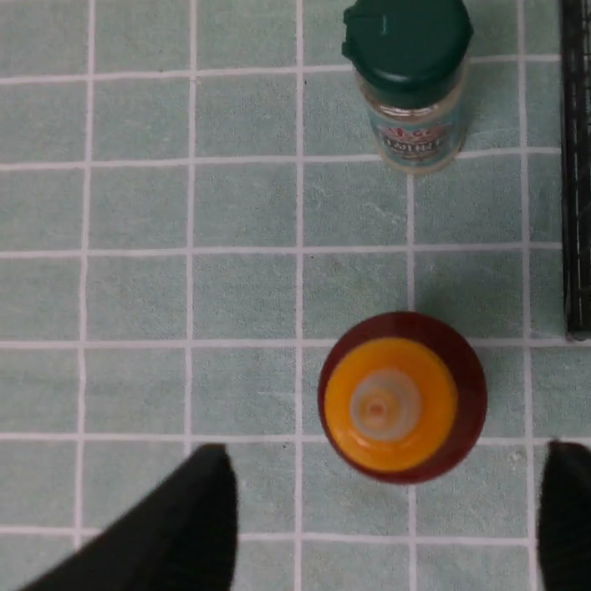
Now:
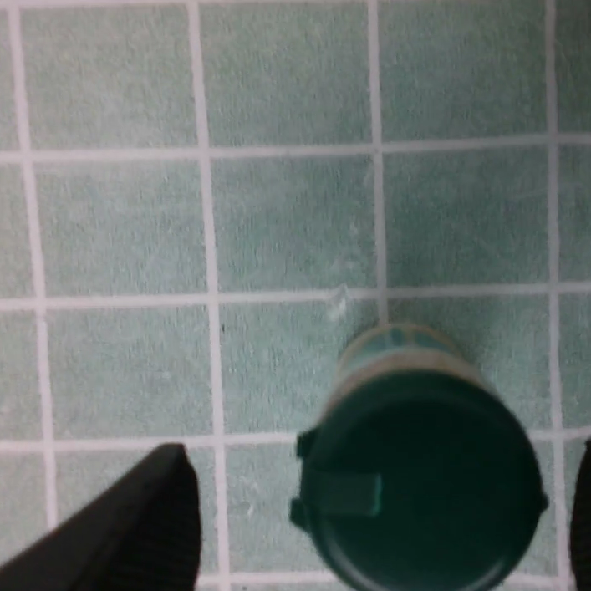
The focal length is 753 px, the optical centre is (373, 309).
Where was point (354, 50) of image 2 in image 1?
out of view
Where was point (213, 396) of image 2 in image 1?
[297, 26]
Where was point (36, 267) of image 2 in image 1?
out of view
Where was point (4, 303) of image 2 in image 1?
out of view
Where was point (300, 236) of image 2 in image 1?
out of view
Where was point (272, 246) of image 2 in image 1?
out of view
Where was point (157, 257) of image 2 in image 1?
out of view
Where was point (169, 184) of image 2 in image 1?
out of view
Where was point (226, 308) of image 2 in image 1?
out of view
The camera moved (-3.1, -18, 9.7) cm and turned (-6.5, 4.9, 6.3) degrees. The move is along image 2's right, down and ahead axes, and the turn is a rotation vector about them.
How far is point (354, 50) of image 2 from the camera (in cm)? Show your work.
Match in image 1: out of view, so can't triangulate
Depth ≈ 21.1 cm
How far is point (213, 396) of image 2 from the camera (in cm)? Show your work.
Match in image 1: (297, 26)
Lens distortion: small
With the camera's turn undone = (297, 26) rotated by (6.5, -4.9, -6.3) degrees = (188, -67)
Parallax in y = -67 − 396 = -463 px
Pixels from centre = -67 − 309 = -376 px
Depth = (focal length × move down − pixels from centre × move ahead) ÷ parallax = (753 × (-18) − (-376) × 9.7) ÷ (-463) = (-13554 − (-3647.2)) ÷ (-463) = -9906.8 ÷ (-463) = 21.4 cm
